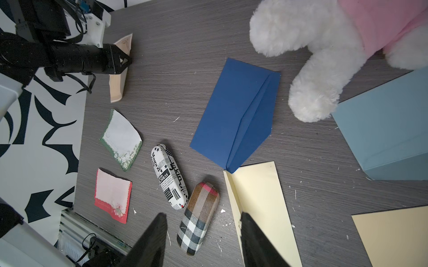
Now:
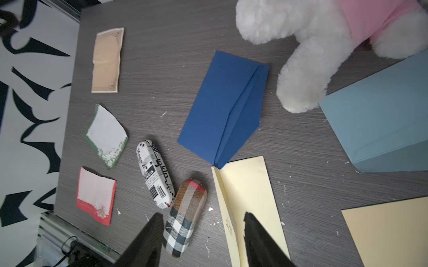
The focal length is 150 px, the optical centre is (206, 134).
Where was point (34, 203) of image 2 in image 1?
[55, 201]
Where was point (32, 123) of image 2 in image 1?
[52, 127]
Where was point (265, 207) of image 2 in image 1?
[276, 210]
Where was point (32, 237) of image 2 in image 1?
[54, 233]
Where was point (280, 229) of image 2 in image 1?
[291, 231]
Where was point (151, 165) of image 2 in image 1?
[166, 168]
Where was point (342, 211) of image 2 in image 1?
[352, 217]
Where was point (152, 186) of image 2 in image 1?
[167, 188]
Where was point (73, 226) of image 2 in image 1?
[91, 223]
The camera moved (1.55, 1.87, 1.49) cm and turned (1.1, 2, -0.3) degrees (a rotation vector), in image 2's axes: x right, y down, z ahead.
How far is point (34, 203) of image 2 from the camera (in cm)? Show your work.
Same point in image 1: (55, 201)
Lens distortion: small, but non-square pixels can throw off triangulation
Depth by eye ≈ 54.9 cm
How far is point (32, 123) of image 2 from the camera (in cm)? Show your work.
Same point in image 1: (52, 127)
Lens distortion: small
Without the rotation = (52, 127) rotated by (-1.1, -2, 0.3) degrees = (41, 129)
Parallax in x = 41 − 32 = 9 px, too small to triangulate
Depth by eye ≈ 52.1 cm
